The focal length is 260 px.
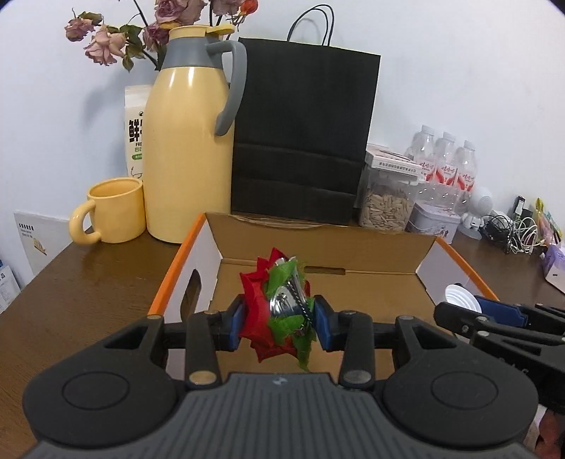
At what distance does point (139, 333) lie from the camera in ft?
0.28

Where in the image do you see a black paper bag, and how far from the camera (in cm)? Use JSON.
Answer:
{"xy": [304, 134], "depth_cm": 43.4}

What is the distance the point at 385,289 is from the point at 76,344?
0.37m

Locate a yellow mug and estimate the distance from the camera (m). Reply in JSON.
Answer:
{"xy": [113, 215], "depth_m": 0.327}

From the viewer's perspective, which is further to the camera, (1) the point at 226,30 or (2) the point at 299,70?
(2) the point at 299,70

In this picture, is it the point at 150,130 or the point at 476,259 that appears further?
the point at 476,259

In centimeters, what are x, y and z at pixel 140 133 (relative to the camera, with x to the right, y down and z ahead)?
(-23.8, -17.4, 37.9)

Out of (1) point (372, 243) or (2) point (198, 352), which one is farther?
(1) point (372, 243)

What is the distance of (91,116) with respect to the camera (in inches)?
20.35

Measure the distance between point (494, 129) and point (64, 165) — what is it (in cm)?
121.9

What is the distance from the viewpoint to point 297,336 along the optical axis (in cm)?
12.8

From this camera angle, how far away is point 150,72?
47.1cm

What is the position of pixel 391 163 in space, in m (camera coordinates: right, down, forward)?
(0.186, -0.121, 0.401)

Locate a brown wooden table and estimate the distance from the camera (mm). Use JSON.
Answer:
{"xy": [78, 282], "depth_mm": 259}

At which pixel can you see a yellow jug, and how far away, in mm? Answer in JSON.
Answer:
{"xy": [187, 148], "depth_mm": 310}

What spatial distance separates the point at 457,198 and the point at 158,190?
618mm

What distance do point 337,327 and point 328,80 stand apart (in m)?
0.42

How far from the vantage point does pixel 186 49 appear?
266mm

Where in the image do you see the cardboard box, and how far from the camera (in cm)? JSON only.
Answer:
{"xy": [318, 272], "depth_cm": 34.7}

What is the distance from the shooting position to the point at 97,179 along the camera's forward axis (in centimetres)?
60.0

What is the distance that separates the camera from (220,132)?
31.0cm

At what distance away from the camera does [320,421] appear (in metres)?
0.04
